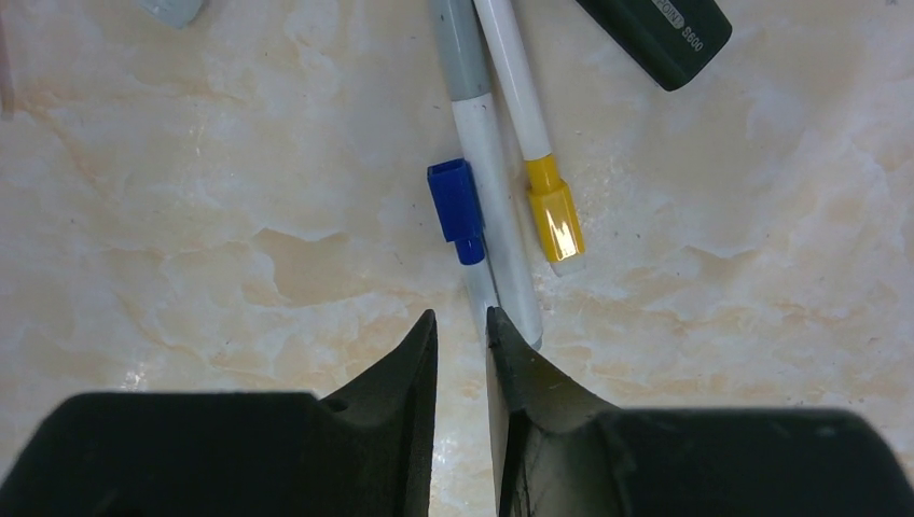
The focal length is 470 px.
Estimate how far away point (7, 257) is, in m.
0.15
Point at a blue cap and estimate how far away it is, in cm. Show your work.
Location: (452, 185)
Edges: (439, 218), (479, 208)
Apparent span = √((479 - 439)² + (218 - 208)²) = 41 px
True span ≈ 1.3 cm
Depth = focal length × true span / apparent span = 470 × 1.3 / 41 = 14.9 cm
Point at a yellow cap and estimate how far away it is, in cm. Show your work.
Location: (550, 193)
Edges: (540, 160), (567, 257)
Apparent span = √((567 - 540)² + (257 - 160)²) = 101 px
True span ≈ 3.4 cm
Depth = focal length × true span / apparent span = 470 × 3.4 / 101 = 15.8 cm
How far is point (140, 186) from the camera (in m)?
0.15
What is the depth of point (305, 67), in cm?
13.8
